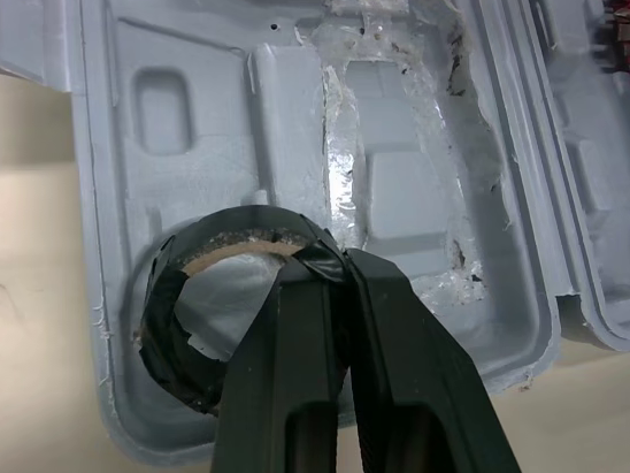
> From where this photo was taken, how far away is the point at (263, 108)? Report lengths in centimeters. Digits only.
12.3
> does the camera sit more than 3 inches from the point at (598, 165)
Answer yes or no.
yes
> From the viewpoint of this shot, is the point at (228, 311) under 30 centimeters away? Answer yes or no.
yes
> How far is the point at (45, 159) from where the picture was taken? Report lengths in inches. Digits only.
4.5
